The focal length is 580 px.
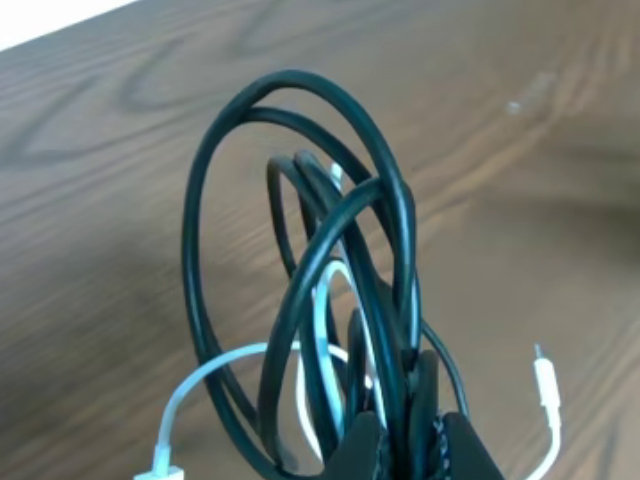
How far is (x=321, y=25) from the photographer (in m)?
0.56

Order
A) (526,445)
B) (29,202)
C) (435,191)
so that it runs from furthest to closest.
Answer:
(435,191) → (29,202) → (526,445)

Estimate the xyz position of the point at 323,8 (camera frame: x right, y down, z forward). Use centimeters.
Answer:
(0.6, -22.8, 57.7)

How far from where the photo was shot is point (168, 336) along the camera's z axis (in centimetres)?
37.8

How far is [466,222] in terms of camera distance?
1.455ft

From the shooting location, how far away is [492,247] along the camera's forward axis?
1.417 feet

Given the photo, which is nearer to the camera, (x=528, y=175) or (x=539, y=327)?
(x=539, y=327)

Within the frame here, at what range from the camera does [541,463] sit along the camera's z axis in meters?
0.34

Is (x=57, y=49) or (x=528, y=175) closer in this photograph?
(x=528, y=175)

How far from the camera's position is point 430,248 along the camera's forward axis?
0.43 m

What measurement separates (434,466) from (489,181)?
41.1 centimetres

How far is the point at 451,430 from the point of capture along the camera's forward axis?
0.271ft

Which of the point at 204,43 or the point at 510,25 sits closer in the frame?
the point at 204,43

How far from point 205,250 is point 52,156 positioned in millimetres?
135

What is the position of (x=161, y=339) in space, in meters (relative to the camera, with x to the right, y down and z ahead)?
(-0.095, 0.062, 0.376)

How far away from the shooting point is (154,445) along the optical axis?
0.34m

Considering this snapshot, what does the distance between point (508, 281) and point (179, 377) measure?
235 mm

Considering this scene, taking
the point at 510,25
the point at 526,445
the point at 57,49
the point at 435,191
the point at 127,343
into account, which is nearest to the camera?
the point at 526,445

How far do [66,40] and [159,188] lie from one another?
0.17m

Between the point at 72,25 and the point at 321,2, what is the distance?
0.22m

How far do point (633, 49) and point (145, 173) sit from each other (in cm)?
52.0

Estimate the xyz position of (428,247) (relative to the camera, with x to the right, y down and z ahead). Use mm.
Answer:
(82, 5, 428)

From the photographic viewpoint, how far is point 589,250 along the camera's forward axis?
43.6cm
